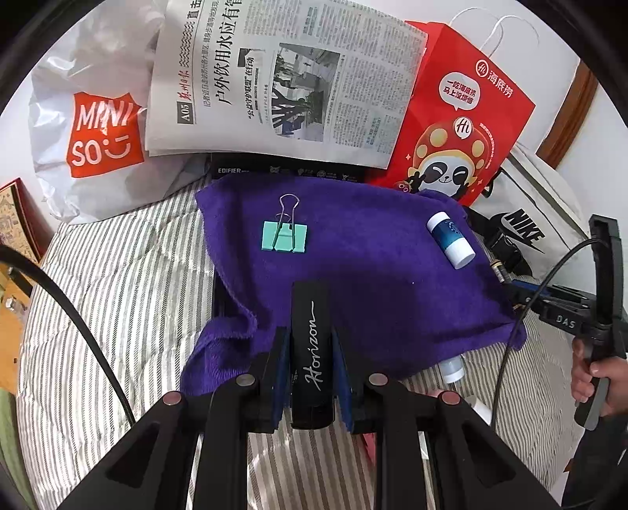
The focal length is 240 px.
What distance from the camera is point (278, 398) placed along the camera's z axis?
0.259 feet

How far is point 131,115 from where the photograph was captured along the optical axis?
11.8cm

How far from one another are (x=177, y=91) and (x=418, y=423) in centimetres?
22.8

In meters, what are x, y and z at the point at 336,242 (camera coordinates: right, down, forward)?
(0.030, -0.032, 0.254)

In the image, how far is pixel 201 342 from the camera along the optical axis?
134 mm

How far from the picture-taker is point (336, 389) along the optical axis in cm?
9.7

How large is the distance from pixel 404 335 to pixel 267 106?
248 mm

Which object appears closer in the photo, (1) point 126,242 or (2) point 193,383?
(2) point 193,383

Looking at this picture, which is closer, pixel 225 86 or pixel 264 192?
pixel 225 86

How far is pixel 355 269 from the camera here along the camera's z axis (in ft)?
0.78

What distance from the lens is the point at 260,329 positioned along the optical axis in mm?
181

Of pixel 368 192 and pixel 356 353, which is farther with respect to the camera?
pixel 368 192

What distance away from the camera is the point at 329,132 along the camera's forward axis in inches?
8.81

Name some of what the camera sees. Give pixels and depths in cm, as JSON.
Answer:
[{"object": "purple towel", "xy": [353, 267], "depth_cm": 23.9}, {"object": "black Horizon case", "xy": [311, 348], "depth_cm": 11.6}]

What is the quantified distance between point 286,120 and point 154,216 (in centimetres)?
17.8

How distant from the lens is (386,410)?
2.46 inches

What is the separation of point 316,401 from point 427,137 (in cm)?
31.8

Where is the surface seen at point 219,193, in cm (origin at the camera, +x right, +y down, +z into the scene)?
(-8.8, -7.7, 21.6)
